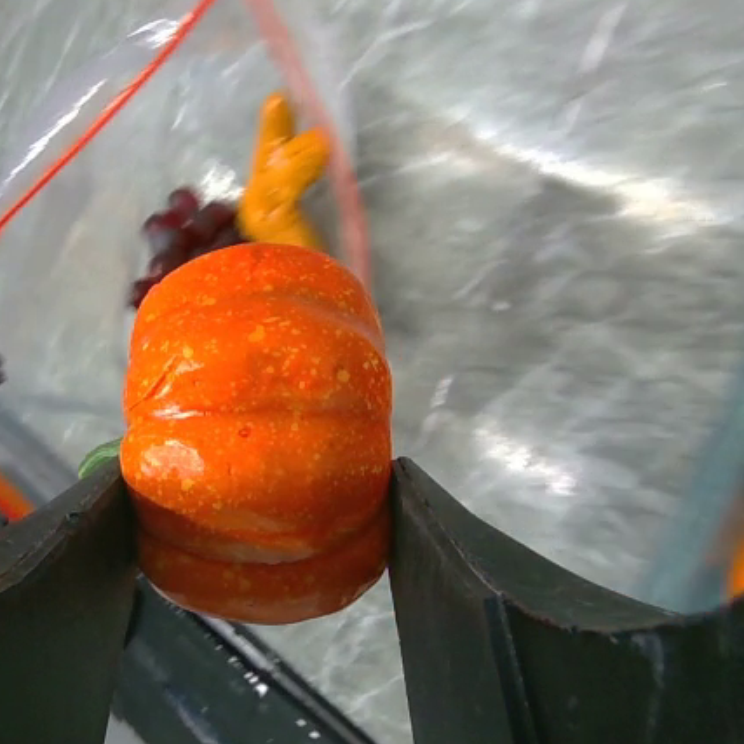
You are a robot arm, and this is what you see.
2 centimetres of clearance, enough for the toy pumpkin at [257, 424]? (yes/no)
No
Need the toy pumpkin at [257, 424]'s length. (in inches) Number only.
2.9
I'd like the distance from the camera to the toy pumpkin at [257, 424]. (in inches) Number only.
4.6
